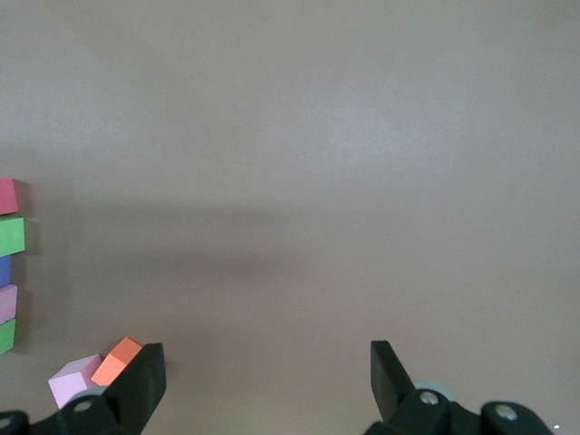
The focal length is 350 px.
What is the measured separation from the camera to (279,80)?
0.57 meters

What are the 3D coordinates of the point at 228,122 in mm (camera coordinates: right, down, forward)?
(-106, -160, 584)

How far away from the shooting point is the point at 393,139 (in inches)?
22.61

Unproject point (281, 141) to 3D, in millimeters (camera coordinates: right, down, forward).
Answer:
(-18, -128, 585)

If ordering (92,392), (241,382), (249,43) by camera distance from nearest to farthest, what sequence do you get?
(92,392), (249,43), (241,382)

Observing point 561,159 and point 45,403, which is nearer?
point 561,159

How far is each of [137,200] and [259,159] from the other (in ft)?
0.75

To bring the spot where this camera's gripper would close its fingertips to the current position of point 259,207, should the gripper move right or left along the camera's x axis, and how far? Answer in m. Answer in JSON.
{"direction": "left", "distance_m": 0.045}

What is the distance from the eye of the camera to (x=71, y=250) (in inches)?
25.02

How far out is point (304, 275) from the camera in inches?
24.41

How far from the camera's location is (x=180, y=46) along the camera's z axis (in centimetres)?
56.8

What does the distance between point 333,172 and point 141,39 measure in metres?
0.38

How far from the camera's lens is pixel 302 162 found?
589 millimetres

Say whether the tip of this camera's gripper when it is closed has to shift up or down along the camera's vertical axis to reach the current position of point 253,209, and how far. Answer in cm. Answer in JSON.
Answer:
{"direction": "up", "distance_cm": 7.5}

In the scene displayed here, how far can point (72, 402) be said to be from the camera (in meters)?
0.10

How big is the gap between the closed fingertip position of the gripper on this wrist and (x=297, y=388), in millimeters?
557

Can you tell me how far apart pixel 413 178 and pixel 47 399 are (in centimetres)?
81.5

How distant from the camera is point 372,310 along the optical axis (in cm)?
62.4

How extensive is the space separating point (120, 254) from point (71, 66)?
1.079 ft

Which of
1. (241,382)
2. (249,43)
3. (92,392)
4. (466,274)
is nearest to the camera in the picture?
(92,392)

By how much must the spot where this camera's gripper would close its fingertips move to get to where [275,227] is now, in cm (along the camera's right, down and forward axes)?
(-1.8, -4.4, 44.5)

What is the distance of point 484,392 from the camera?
639 mm

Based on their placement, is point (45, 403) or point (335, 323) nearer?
point (335, 323)

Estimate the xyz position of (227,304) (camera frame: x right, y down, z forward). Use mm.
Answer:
(-117, 154, 636)

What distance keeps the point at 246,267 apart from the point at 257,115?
262 mm

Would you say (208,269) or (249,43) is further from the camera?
(208,269)

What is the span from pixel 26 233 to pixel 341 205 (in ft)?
1.88
